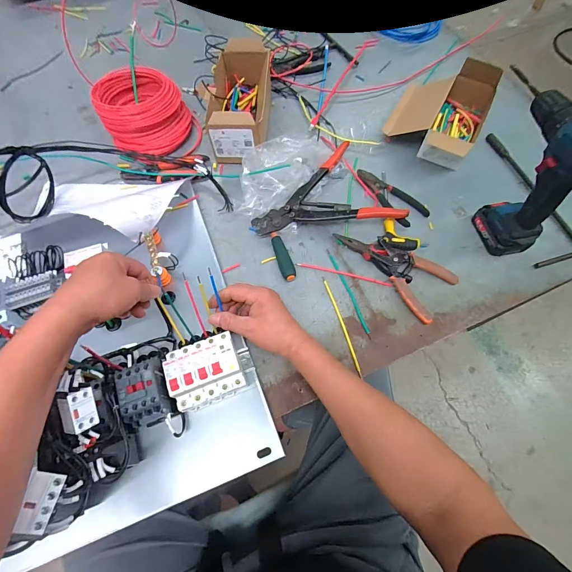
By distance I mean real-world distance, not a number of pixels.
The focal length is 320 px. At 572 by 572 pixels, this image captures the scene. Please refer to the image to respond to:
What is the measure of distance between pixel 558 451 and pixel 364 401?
1.04m

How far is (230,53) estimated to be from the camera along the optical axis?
0.66 meters

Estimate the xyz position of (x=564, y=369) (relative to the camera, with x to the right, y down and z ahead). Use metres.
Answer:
(0.954, 0.287, 1.080)

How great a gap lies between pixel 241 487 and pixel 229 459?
599mm

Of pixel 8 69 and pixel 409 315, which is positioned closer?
pixel 409 315

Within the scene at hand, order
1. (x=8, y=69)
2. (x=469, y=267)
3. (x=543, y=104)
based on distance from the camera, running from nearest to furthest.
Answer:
(x=543, y=104) < (x=469, y=267) < (x=8, y=69)

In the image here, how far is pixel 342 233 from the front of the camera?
57.5 cm

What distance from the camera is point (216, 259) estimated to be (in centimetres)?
53.9

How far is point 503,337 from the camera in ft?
3.68

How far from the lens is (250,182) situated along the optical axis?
579 millimetres

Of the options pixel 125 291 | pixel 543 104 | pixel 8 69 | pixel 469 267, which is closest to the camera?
pixel 125 291

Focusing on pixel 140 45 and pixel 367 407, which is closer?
pixel 367 407

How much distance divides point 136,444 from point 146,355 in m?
0.12

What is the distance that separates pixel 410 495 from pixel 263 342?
0.24 metres

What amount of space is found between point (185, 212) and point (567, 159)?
58.2cm

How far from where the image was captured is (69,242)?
527mm

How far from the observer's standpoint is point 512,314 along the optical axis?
1.15 meters

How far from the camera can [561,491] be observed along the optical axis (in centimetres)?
95.4

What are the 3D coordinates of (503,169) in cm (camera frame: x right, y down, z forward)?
(43.6, -23.4, 63.2)

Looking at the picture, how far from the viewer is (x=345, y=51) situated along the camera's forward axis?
0.78 meters

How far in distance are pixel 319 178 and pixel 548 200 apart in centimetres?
35.2

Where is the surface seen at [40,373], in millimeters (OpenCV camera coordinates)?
(-206, 74, 265)

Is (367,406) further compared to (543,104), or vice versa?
(543,104)
